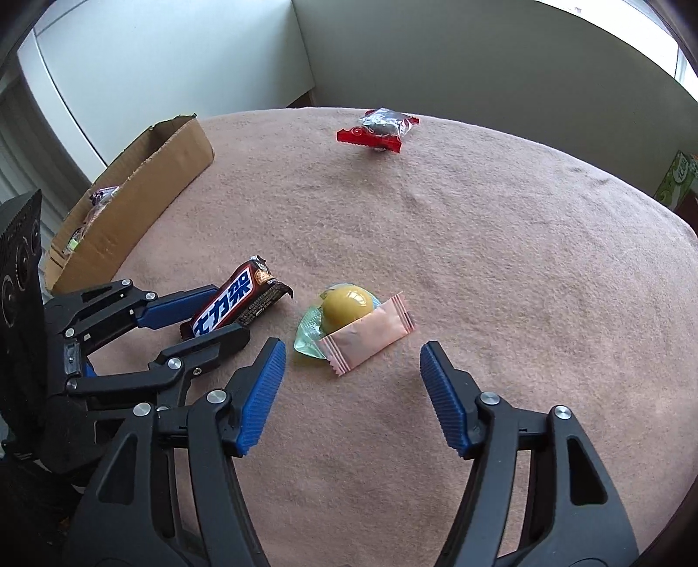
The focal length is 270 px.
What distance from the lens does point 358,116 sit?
25.9 centimetres

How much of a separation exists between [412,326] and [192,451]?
0.116m

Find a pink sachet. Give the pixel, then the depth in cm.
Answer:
[367, 334], 13.0 cm

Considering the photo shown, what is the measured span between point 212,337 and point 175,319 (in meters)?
0.042

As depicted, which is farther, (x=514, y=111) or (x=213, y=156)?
(x=514, y=111)

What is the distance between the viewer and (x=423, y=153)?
0.684 feet

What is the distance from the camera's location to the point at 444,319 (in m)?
0.137

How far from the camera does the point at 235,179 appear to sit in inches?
9.33

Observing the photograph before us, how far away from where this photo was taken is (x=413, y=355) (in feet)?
0.423

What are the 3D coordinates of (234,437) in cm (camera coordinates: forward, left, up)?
(6.2, 3.3, -4.7)

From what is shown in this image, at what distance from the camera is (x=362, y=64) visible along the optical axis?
1.821 feet

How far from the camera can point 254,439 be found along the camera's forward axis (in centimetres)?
7.2

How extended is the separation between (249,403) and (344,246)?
11.7 cm

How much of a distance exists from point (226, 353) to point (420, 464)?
11.5 centimetres

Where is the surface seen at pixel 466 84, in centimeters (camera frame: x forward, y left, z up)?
(48.7, -28.2, 46.5)

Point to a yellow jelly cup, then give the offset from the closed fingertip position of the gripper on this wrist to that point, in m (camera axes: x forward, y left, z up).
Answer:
(345, 312), offset (0.003, 0.003, 0.018)

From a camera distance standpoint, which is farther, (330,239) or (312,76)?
(312,76)

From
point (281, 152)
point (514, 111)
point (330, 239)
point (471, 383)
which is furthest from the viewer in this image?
point (514, 111)

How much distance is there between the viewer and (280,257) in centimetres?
17.6
